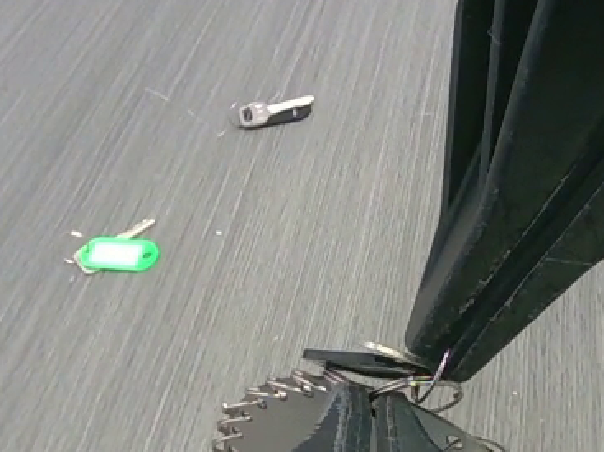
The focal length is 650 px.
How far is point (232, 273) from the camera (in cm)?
36.7
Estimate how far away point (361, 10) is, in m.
0.513
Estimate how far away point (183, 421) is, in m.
0.315
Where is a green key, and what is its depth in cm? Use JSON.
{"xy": [106, 253], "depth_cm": 38.1}
